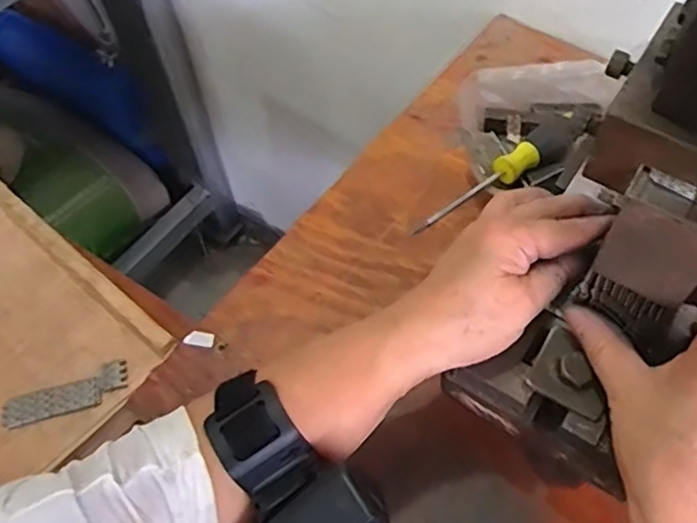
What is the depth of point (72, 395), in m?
0.444
